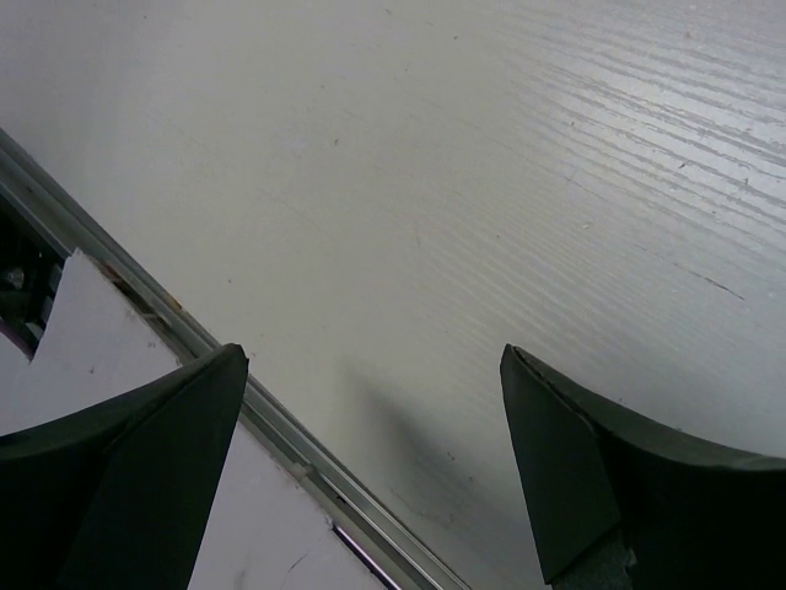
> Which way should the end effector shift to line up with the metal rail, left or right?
Left
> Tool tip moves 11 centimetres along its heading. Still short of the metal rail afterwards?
Yep
